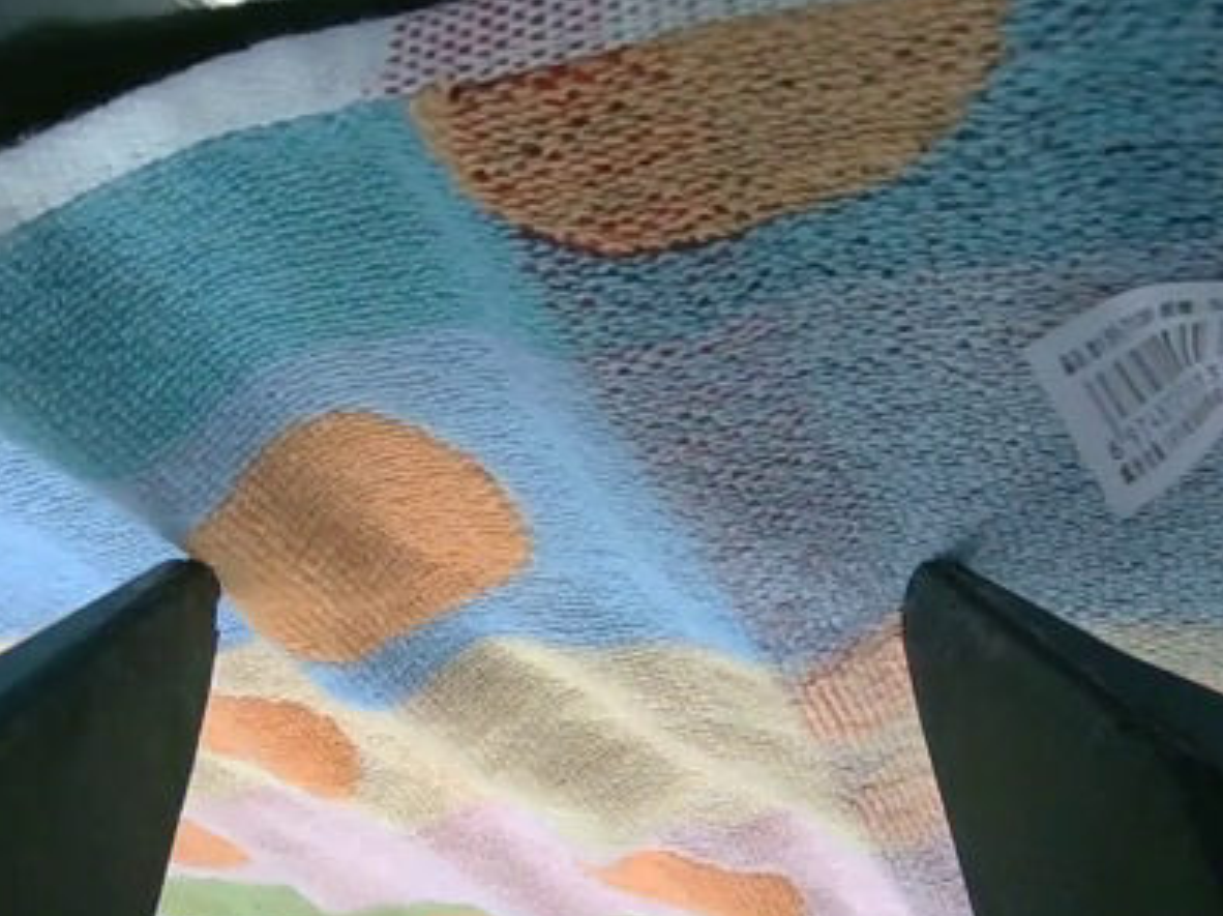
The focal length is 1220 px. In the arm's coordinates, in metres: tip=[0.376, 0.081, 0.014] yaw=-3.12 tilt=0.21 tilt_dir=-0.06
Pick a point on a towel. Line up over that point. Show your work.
Towel: pixel (563, 333)
Going straight down, the gripper lands at: (567, 544)
Gap right in the image ~ 0.001 m
Gap up in the image ~ 0.040 m
Image right, in the arm's axes = (cos(yaw), sin(yaw)) = (cos(-3.12), sin(-3.12)) = (-1.000, -0.022)
Image up, in the arm's axes = (-sin(yaw), cos(yaw)) = (0.022, -1.000)
Move = gap right * image right + gap up * image up = 0.001 * (-1.000, -0.022) + 0.040 * (0.022, -1.000) = (0.000, -0.040) m
New position = tip + move = (0.376, 0.081) + (0.000, -0.040) = (0.376, 0.041) m
Distance to move = sqrt(0.000**2 + (-0.040)**2) = 0.040 m
Already lined up (within 0.02 m)? 0.040 >= 0.02, so no
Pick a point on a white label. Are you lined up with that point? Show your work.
White label: pixel (1156, 367)
Going straight down, the gripper lands at: (567, 544)
Gap right in the image ~ 0.056 m
Gap up in the image ~ 0.045 m
Image right, in the arm's axes = (cos(yaw), sin(yaw)) = (cos(-3.12), sin(-3.12)) = (-1.000, -0.022)
Image up, in the arm's axes = (-sin(yaw), cos(yaw)) = (0.022, -1.000)
Move = gap right * image right + gap up * image up = 0.056 * (-1.000, -0.022) + 0.045 * (0.022, -1.000) = (-0.055, -0.046) m
New position = tip + move = (0.376, 0.081) + (-0.055, -0.046) = (0.321, 0.035) m
Distance to move = sqrt((-0.055)**2 + (-0.046)**2) = 0.072 m
Lined up (within 0.02 m)? 0.072 >= 0.02, so no
